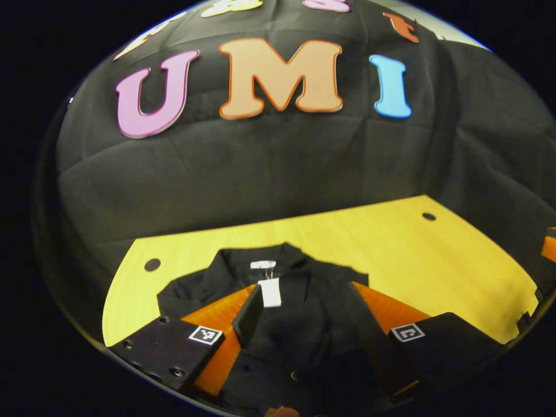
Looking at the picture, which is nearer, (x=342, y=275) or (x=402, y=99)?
(x=342, y=275)

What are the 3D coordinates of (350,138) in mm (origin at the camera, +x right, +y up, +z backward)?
(199, 230, -458)

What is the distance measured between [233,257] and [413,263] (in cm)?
39.3

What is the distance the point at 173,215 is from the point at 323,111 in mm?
548

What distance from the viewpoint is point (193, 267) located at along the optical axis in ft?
1.20

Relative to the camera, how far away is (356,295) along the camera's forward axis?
0.11 metres

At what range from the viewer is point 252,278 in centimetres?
32.2

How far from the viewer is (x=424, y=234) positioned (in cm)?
37.0

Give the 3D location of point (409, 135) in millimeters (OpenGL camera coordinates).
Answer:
(439, 293, -463)

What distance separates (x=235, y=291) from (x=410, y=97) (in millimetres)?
788

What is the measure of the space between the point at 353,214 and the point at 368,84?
455 mm

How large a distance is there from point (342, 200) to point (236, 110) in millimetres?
447

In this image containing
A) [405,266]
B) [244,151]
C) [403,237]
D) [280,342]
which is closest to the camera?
[280,342]

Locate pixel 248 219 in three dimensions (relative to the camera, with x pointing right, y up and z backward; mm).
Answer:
(-93, -40, -571)

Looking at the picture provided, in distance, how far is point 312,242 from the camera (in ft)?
1.37

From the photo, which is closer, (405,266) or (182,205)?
(405,266)

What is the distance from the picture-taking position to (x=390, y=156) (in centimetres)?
50.2

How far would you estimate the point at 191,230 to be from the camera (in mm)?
544

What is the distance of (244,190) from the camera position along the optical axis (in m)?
0.52

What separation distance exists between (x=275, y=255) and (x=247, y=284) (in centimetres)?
10.0

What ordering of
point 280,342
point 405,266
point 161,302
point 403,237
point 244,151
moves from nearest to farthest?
point 280,342 < point 161,302 < point 405,266 < point 403,237 < point 244,151

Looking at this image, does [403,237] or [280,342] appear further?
[403,237]

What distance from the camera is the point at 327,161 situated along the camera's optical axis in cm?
49.3
